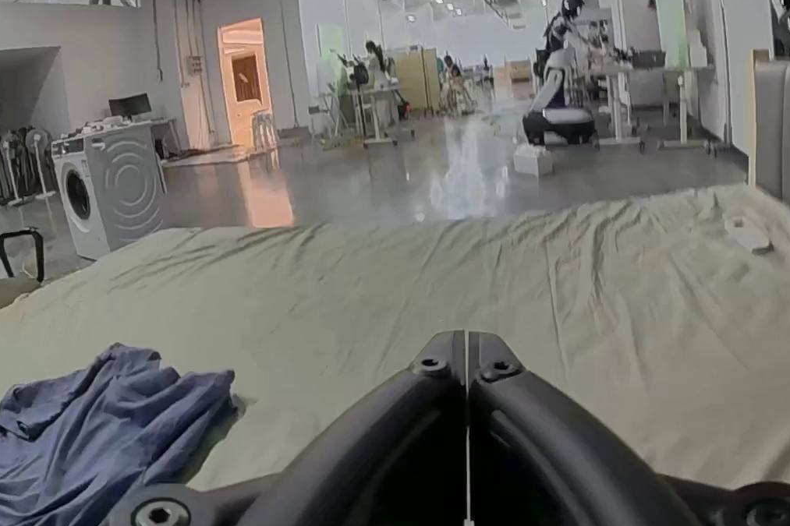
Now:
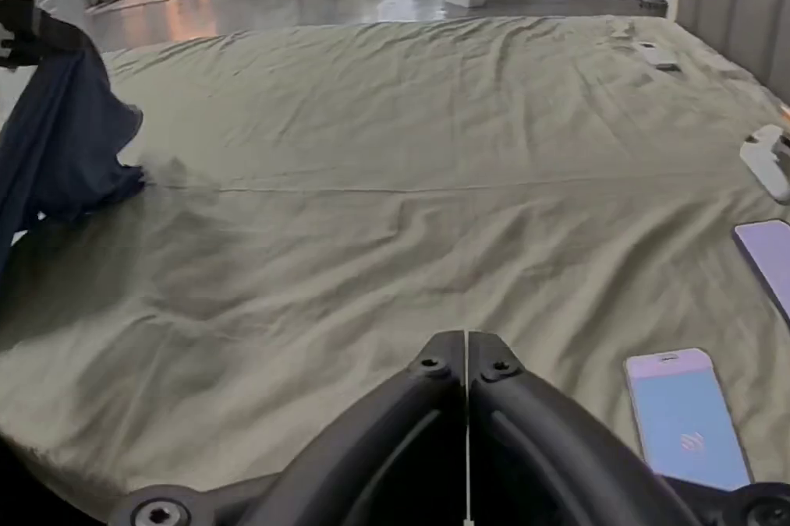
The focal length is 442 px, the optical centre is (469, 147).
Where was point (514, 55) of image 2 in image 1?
[607, 256]
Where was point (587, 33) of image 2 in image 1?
[674, 217]
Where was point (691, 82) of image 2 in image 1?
[789, 264]
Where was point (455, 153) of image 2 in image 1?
[568, 390]
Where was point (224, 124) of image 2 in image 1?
[314, 345]
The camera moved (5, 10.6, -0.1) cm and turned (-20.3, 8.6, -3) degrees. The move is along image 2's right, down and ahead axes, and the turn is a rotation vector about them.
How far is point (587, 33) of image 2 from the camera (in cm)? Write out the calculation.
In image 1: (674, 217)
Lens distortion: too large to triangulate
Depth by eye ≈ 103.5 cm
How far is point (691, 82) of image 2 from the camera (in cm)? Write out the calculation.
In image 1: (789, 264)
Lens distortion: too large to triangulate
Depth by eye ≈ 76.3 cm
